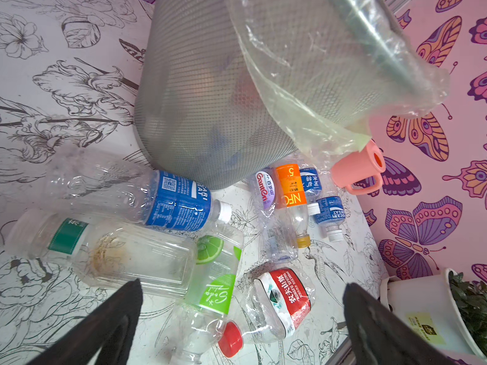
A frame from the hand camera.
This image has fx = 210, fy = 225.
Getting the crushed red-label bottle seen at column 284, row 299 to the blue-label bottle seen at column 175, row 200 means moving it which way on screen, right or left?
left

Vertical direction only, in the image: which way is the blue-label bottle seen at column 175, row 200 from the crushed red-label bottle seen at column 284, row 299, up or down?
up

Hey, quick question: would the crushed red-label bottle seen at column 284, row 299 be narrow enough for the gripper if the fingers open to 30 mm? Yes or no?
no

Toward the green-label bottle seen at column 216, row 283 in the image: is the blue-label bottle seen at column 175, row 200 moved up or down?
down

